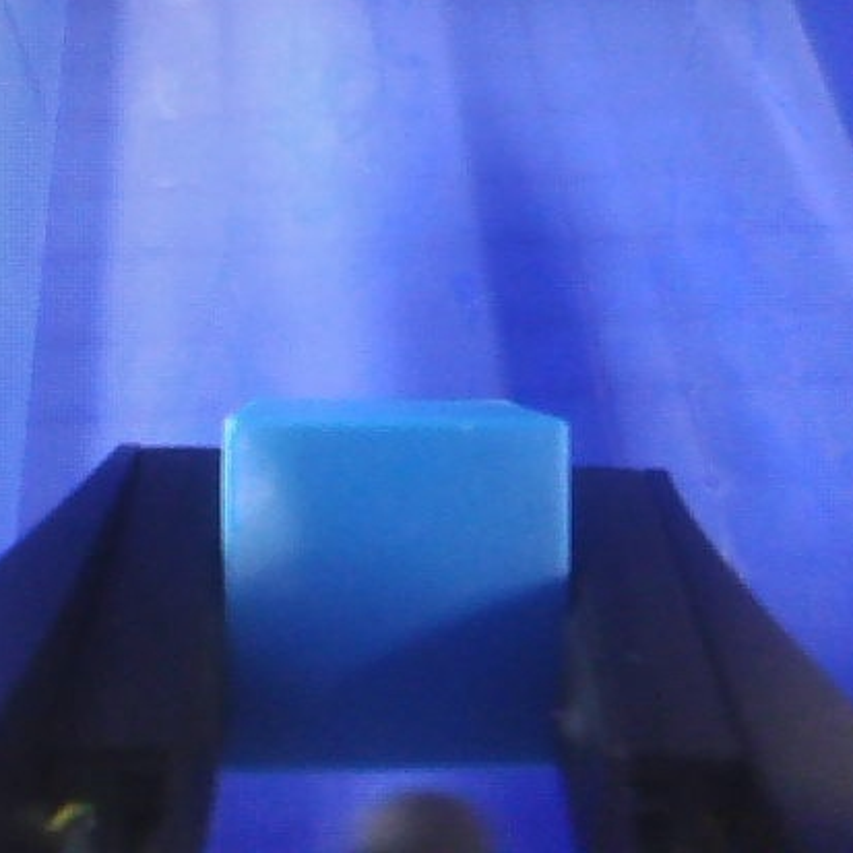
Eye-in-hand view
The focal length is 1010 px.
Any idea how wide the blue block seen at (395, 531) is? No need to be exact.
3 centimeters

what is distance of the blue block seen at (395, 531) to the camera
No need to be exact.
9 centimeters

